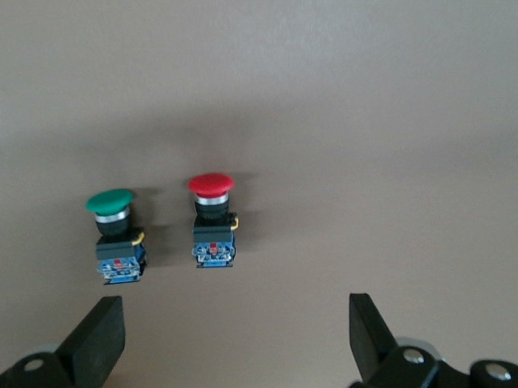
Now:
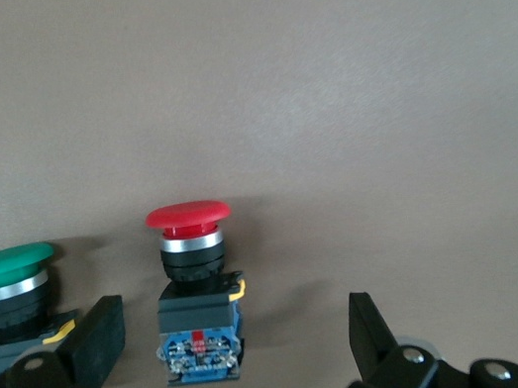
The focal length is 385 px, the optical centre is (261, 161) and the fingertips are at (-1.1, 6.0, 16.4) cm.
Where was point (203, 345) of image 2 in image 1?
[215, 250]
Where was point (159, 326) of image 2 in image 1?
[193, 239]
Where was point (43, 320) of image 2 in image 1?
[128, 231]
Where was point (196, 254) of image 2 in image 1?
[214, 206]
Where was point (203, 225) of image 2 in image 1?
[219, 192]
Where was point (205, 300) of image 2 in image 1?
[218, 228]
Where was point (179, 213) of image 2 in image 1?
[206, 185]
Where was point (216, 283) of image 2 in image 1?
[224, 219]
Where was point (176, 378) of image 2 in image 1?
[200, 264]
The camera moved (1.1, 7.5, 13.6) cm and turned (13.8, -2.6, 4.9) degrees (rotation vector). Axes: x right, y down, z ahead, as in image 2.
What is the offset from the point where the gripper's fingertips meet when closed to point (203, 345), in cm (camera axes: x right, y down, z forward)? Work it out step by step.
Same point in image 1: (215, 250)
Lens distortion: small
Without the rotation = (215, 250) rotated by (-13.8, 2.6, -4.9) degrees = (242, 358)
Disparity in x = 242 - 203 = 39 px
Pixels from centre = 242 - 261 = -19 px
Depth = (focal length × move right - pixels from centre × move ahead) / disparity = (385 × 1.1 - (-19) × 13.6) / 39 = (423.5 - (-258.4)) / 39 = 681.9 / 39 = 17.5 cm
Right of the camera = (x - centre x) × depth / focal length = (203 - 261) × 17.5 / 385 = -2.6 cm
Down from the camera = (y - centre y) × depth / focal length = (345 - 161) × 17.5 / 385 = 8.4 cm
From the fingertips = (right, down, depth) - fingertips = (-2.6, 8.4, 17.5) - (-1.1, 6.0, 16.4) = (-1.5, 2.4, 1.1) cm
Between the fingers? no
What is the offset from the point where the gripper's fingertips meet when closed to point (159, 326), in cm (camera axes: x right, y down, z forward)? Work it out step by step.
Same point in image 1: (193, 239)
Lens distortion: small
Without the rotation = (193, 239) rotated by (-13.8, 2.6, -4.9) degrees = (218, 347)
Disparity in x = 218 - 159 = 59 px
Pixels from centre = 218 - 261 = -43 px
Depth = (focal length × move right - pixels from centre × move ahead) / disparity = (385 × 1.1 - (-43) × 13.6) / 59 = (423.5 - (-584.8)) / 59 = 1008.3 / 59 = 17.1 cm
Right of the camera = (x - centre x) × depth / focal length = (159 - 261) × 17.1 / 385 = -4.5 cm
Down from the camera = (y - centre y) × depth / focal length = (326 - 161) × 17.1 / 385 = 7.3 cm
From the fingertips = (right, down, depth) - fingertips = (-4.5, 7.3, 17.1) - (-1.1, 6.0, 16.4) = (-3.4, 1.3, 0.7) cm
Between the fingers? maybe
